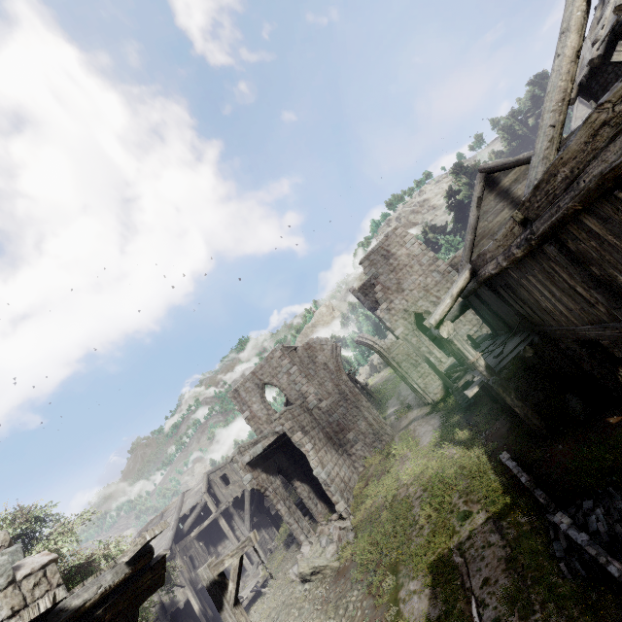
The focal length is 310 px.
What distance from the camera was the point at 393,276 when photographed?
23203 mm

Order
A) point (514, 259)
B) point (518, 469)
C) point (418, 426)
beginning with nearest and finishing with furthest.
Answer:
point (514, 259), point (518, 469), point (418, 426)

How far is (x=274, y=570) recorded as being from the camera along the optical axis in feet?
65.1

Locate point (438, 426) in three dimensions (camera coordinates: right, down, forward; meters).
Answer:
(6.91, 6.23, 16.81)

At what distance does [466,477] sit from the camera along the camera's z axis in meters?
11.1

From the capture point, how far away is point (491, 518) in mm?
8648

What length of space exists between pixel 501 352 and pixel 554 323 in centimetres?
286

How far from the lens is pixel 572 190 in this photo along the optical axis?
4.54m

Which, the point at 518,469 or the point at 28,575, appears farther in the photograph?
the point at 518,469

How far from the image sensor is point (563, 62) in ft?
20.4

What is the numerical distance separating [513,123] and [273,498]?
73798 millimetres

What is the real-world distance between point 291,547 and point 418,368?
15.0m

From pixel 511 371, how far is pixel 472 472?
7.14 meters

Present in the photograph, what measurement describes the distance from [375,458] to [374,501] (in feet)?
16.8

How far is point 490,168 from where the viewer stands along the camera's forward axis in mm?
14578

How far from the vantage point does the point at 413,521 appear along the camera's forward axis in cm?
1148

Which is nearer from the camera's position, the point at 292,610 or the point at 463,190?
the point at 292,610

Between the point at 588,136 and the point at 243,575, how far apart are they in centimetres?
3184

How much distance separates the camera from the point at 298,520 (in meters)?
18.0

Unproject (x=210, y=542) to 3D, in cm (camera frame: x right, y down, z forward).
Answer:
(-804, 1853, 2486)

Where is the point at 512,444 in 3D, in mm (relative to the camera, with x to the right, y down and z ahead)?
(7042, 4666, 10859)

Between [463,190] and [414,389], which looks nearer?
[414,389]

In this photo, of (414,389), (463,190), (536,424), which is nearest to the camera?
(536,424)
